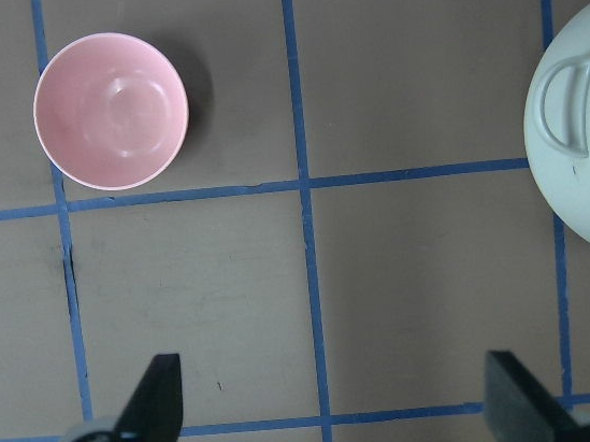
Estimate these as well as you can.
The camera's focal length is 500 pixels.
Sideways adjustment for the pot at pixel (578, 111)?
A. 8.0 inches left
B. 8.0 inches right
B
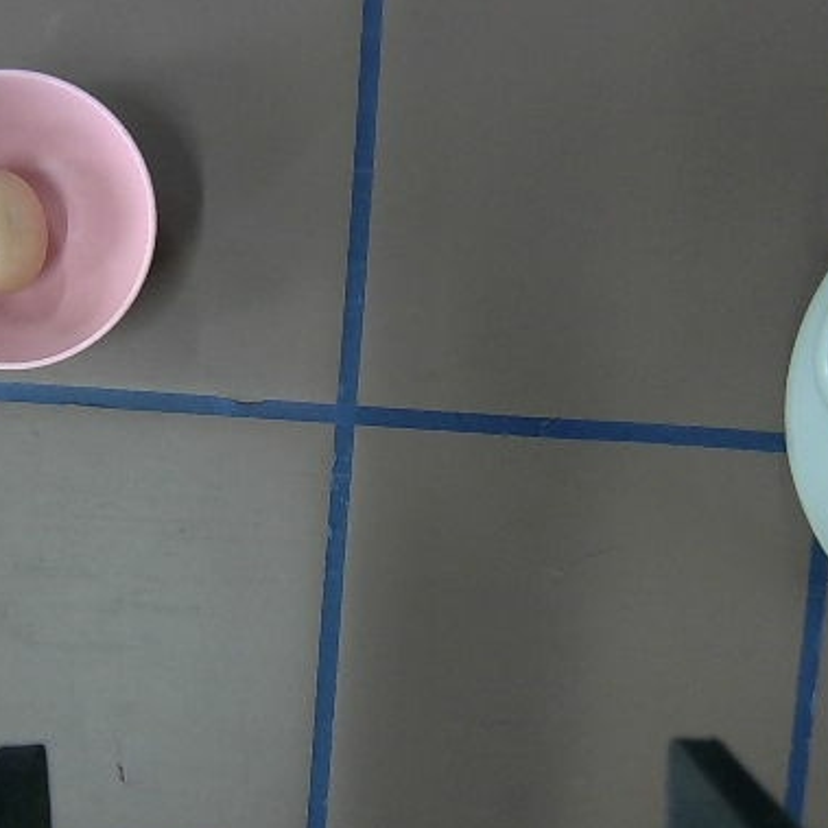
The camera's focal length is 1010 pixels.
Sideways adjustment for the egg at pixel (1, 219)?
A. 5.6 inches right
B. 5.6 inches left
B
